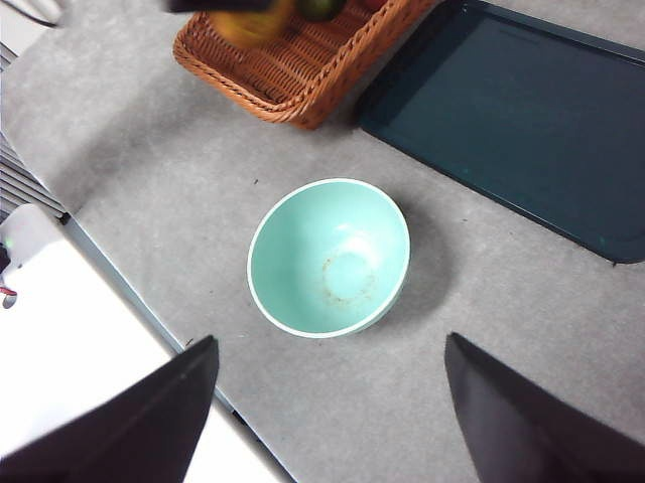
Has the bowl at (328, 257) got more than 0.7 m of space between it and the camera? Return JSON. Answer: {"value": false}
What distance is the basket at (293, 70) from the camera at, in metres? Round it. Return JSON. Answer: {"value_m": 0.46}
Checking: how far is the black rectangular tray at (524, 132) from my camera right now, in metres? Round it. Return JSON. Answer: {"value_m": 0.36}
What is the direct line distance between the basket at (293, 70) and the bowl at (328, 257), in metres? Round it. Return JSON. Answer: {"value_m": 0.20}
Which object has the greater depth, the surface at (492, 428) or the surface at (609, 362)? Return JSON. Answer: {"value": "surface at (609, 362)"}
please estimate depth for the surface at (196, 390)
(in metres) Round it. Return JSON. Answer: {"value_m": 0.11}
